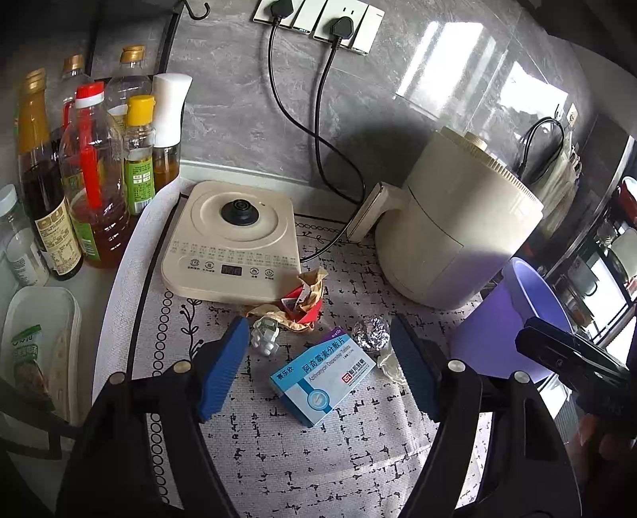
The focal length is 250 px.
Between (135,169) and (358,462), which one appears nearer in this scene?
(358,462)

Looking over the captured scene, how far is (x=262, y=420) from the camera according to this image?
0.622ft

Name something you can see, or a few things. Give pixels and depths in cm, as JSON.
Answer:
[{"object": "blue-and-white medicine box", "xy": [323, 379], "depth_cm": 22.1}, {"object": "foil ball", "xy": [372, 335], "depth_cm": 26.8}, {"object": "red-and-brown wrapper", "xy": [303, 303], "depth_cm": 25.7}, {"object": "small white crumpled scrap", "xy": [265, 337], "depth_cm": 22.1}]

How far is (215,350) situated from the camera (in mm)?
83

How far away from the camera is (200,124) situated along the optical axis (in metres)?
0.318

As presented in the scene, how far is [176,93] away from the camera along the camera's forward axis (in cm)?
22.0

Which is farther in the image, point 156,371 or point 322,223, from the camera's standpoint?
point 322,223

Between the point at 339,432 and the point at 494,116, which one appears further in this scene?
the point at 494,116

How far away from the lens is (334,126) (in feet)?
1.199

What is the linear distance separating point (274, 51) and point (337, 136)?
0.181 metres

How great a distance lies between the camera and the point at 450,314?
398 millimetres

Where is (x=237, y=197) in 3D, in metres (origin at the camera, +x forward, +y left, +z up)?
(0.371, 0.128, 0.093)

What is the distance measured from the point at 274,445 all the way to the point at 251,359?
0.094 meters

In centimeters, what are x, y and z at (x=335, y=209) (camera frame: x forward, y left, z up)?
(46.5, -3.3, 8.9)

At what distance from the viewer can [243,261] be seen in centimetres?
28.5

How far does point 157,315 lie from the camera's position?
221 millimetres

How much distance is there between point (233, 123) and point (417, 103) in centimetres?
31.7
